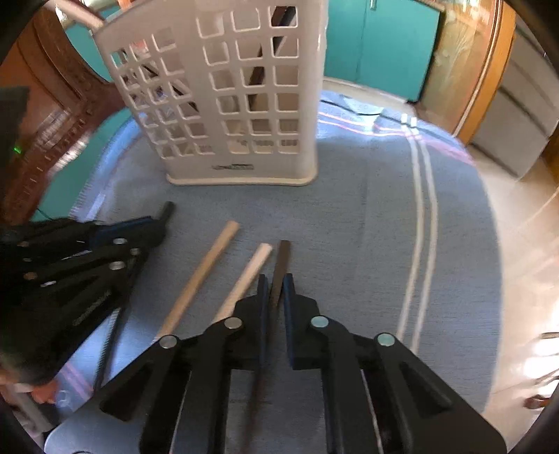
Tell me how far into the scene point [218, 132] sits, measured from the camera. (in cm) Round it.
~13 cm

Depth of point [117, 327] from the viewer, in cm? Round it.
~11 cm

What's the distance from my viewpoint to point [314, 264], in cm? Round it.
~13 cm

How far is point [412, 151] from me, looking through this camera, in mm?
~169 mm

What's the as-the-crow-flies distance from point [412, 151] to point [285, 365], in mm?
~207 mm

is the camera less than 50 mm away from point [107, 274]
no

